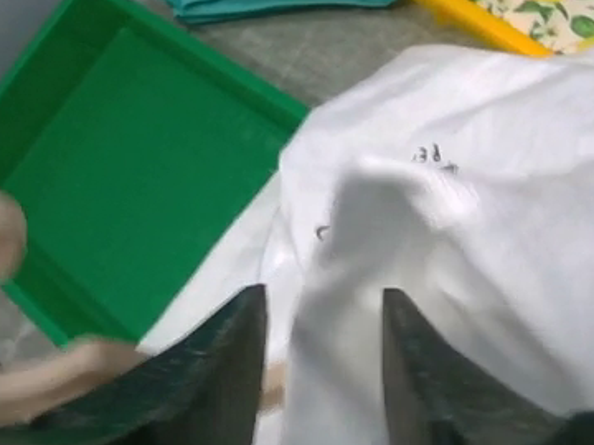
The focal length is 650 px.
I wonder if pixel <438, 119> is further away from the camera than pixel <248, 210>.
Answer:
nope
I wonder if pixel <122, 424> is further away from the camera than pixel <96, 234>.
Answer:
nope
I wonder if pixel <281, 292> is further away from the camera than pixel <23, 187>.
Answer:
nope
Work out how far pixel <200, 404> is from the camera's viewpoint. In inches, please. Digits only.
Answer:
3.8
Give an estimate of the distance between pixel <438, 119> and pixel <281, 292>. In inches, please. Digits only.
Answer:
5.7
